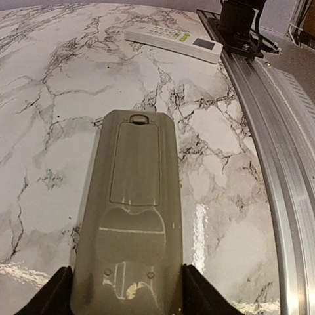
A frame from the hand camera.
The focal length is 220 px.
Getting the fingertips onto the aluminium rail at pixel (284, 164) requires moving 13.0 centimeters right, 2.3 centimeters up and 7.3 centimeters forward.
